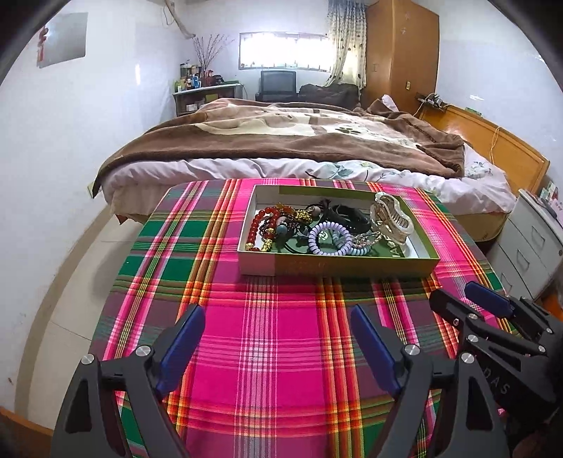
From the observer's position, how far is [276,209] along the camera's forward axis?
0.30 m

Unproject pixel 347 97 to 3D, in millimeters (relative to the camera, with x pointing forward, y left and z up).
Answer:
(1915, -769, 1664)

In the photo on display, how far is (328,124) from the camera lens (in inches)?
42.59

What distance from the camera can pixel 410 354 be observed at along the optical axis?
0.07 m

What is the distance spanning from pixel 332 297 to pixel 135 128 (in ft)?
6.35

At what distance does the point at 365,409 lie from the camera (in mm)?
132

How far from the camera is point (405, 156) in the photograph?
2.515 ft

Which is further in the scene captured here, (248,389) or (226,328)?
(226,328)

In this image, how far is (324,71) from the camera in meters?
1.98

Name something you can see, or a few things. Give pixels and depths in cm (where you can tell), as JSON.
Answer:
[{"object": "plaid tablecloth", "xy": [278, 339], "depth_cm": 18.4}, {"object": "shallow green-sided box", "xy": [337, 264], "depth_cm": 21.7}, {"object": "lilac spiral hair tie", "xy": [329, 236]}, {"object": "black band", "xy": [352, 215]}, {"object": "red bead bracelet", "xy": [259, 220]}, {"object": "brown blanket", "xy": [288, 133], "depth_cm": 80.9}]

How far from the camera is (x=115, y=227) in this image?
1.09 metres

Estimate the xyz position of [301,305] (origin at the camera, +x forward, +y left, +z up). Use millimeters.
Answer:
(211, -22, -59)

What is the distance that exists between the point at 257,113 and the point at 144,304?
3.872ft

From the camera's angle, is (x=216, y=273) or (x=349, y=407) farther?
(x=216, y=273)

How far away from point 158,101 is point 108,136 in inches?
32.49

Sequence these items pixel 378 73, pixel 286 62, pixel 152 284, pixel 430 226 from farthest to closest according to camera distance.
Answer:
1. pixel 286 62
2. pixel 378 73
3. pixel 430 226
4. pixel 152 284

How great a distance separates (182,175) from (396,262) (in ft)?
1.88

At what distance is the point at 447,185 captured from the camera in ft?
1.99
